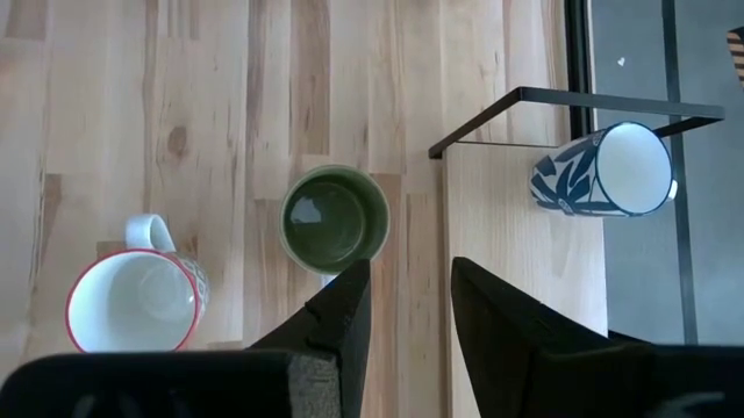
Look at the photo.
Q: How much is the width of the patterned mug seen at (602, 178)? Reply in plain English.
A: 7.5 centimeters, roughly.
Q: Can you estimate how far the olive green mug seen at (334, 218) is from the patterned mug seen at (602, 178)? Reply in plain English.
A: 25.5 centimeters
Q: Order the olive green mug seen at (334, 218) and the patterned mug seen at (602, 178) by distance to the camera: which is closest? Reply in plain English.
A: I'd say the patterned mug.
